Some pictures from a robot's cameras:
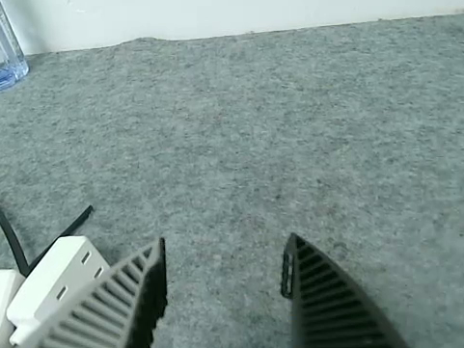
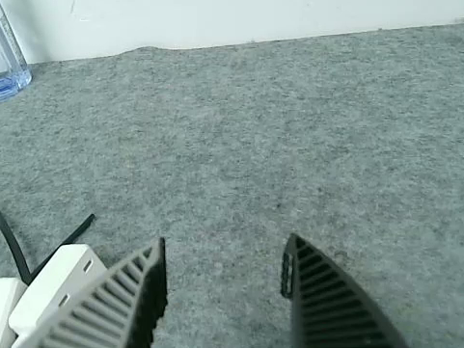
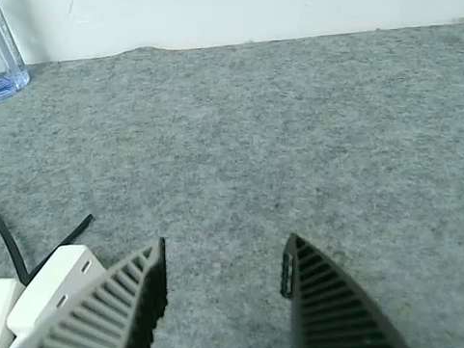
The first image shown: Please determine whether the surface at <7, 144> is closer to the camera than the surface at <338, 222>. No
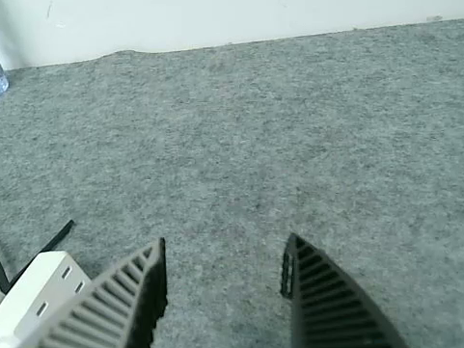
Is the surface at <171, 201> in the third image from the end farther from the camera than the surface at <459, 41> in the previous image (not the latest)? No
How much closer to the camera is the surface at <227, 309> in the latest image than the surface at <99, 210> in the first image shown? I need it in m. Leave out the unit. 0.062
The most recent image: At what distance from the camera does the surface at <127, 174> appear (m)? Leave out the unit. 0.300
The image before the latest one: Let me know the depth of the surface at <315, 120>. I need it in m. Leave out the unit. 0.333
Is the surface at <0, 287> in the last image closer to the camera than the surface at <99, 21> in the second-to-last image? Yes
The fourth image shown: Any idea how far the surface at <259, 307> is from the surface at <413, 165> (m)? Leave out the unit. 0.144
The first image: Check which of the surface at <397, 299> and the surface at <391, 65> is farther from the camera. surface at <391, 65>
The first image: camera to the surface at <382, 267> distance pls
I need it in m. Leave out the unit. 0.238
